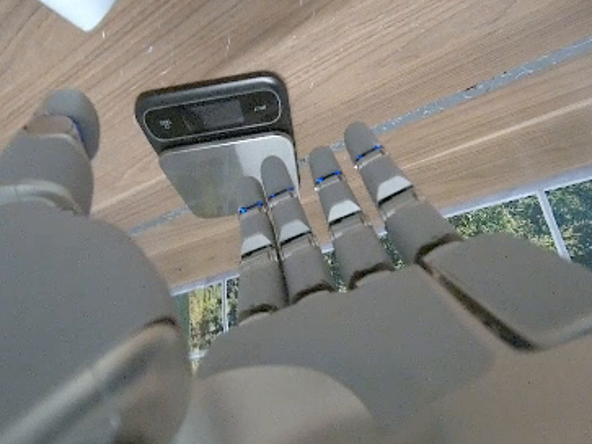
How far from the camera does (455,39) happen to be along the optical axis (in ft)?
1.06

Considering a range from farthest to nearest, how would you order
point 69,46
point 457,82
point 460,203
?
point 460,203, point 457,82, point 69,46

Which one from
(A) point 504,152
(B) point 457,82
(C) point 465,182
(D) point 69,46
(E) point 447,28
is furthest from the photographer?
(C) point 465,182

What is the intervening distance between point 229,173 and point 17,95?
8.11 inches

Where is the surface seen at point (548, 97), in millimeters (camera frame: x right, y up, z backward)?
(274, 125, -406)

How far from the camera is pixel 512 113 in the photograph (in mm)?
424

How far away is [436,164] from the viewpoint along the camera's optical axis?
1.642 ft

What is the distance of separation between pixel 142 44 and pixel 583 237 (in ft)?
2.04

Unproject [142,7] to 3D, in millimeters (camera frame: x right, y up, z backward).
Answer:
(-114, 146, -260)

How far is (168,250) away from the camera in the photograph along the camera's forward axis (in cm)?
64.8

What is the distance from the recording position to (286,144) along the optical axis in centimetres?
37.6

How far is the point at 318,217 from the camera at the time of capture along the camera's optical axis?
604 mm

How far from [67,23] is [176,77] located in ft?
0.29

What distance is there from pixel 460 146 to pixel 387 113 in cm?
13.1

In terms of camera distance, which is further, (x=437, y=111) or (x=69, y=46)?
(x=437, y=111)

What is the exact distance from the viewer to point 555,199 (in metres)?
0.57

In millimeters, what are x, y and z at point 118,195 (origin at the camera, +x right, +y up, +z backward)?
(-236, 33, -474)

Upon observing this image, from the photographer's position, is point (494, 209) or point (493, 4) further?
point (494, 209)

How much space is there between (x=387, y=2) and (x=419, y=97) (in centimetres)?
12.0

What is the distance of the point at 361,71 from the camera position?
0.34m

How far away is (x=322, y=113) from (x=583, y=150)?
1.270ft

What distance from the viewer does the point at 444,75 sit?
360 mm
